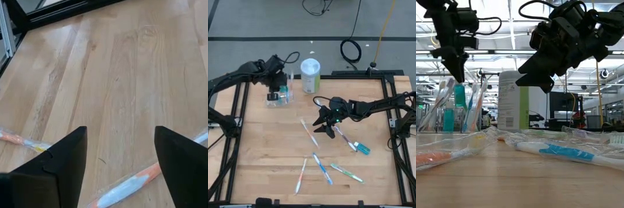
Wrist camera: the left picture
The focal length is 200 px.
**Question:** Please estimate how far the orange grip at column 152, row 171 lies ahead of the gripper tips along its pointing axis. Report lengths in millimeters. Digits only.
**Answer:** 69

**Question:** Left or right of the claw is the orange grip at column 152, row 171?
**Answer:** right

